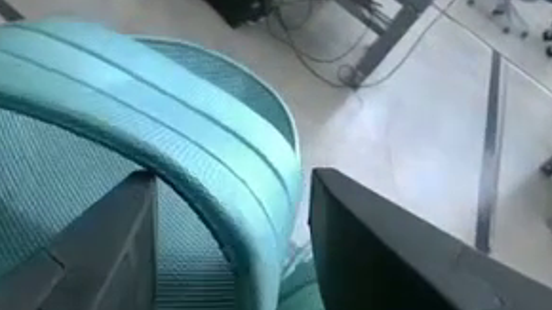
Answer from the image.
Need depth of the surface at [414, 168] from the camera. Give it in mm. 2830 millimetres
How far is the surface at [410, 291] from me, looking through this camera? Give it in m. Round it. 0.07 metres
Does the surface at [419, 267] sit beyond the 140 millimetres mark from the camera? No
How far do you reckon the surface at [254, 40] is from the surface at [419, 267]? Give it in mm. 2749 millimetres
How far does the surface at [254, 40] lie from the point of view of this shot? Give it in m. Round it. 2.77 metres
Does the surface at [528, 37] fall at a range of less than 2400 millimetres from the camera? No
